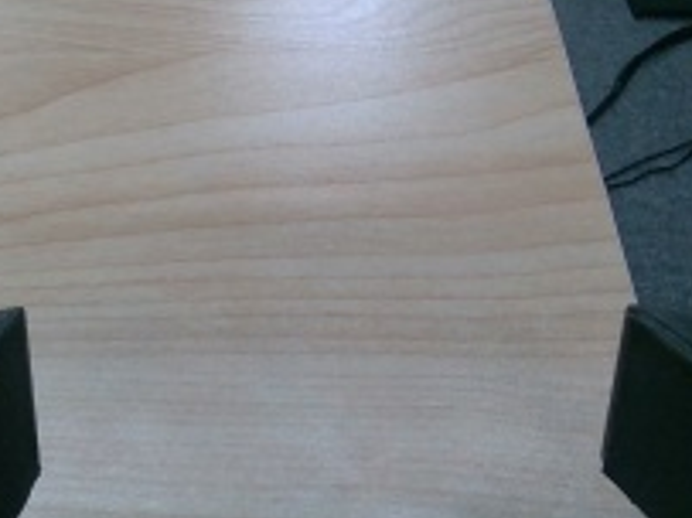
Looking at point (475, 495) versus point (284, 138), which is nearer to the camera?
point (475, 495)

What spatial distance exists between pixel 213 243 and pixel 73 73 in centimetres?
6.4

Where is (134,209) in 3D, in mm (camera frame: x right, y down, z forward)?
(-45, -10, 153)

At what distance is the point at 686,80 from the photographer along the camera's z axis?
1217mm

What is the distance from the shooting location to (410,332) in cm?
14.0

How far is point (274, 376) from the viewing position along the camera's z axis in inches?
5.23

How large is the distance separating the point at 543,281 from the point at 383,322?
3.3cm

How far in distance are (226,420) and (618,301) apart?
0.078 metres

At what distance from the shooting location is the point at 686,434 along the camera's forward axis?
0.084 meters

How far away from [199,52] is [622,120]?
107.8 centimetres

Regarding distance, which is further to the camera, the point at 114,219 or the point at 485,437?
the point at 114,219

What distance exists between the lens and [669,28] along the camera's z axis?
129.1 centimetres

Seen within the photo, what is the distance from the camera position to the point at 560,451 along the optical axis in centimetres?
12.9

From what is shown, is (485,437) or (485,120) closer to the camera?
(485,437)

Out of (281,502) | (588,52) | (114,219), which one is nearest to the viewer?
(281,502)

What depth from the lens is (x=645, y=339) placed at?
0.297 ft

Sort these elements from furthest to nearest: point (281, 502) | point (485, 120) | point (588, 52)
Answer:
point (588, 52) → point (485, 120) → point (281, 502)

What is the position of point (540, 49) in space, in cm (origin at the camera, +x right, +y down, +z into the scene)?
(4.7, -5.1, 19.1)

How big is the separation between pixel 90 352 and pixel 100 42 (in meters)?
0.089

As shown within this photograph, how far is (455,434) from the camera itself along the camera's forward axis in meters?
0.129

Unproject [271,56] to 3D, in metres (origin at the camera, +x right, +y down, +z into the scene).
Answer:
(-0.019, -0.050, 0.184)

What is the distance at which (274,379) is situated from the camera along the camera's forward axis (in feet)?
0.434
